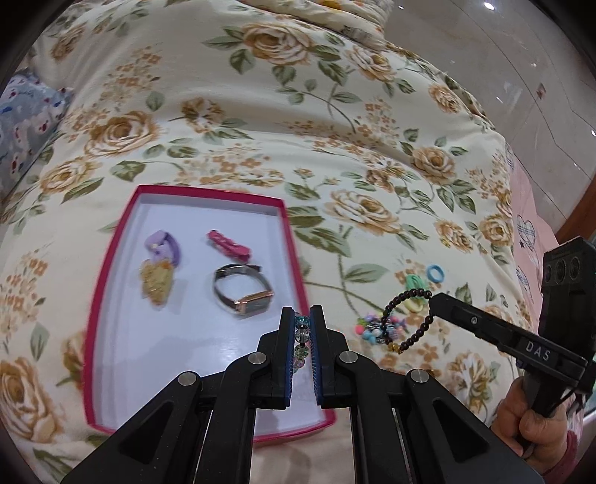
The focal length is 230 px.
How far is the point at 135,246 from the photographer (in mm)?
220

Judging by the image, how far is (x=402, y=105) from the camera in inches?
20.11

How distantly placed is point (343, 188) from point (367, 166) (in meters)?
0.139

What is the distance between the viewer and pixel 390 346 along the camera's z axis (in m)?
0.246

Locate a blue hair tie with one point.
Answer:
(435, 274)

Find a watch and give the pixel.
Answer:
(242, 294)

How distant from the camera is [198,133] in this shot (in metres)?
0.404

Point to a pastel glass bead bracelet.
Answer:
(303, 335)

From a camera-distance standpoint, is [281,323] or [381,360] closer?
[281,323]

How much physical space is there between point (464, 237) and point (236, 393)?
0.634 metres

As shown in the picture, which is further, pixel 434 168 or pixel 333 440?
pixel 434 168

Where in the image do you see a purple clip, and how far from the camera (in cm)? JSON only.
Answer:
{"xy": [164, 246], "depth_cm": 21.9}

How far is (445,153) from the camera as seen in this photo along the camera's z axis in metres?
0.592

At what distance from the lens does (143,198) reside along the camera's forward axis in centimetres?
25.5

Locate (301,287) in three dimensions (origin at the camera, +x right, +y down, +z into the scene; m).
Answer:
(0.000, 0.035, 0.243)

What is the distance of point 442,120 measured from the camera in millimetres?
549

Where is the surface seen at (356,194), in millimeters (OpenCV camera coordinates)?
(108, -121, 437)

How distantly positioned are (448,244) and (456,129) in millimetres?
471

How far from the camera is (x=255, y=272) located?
25.2cm

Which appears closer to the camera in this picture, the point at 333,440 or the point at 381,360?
the point at 333,440

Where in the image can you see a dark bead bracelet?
[410,324]

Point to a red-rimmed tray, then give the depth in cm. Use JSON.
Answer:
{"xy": [112, 261], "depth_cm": 18.3}

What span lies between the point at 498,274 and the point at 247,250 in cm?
66.8
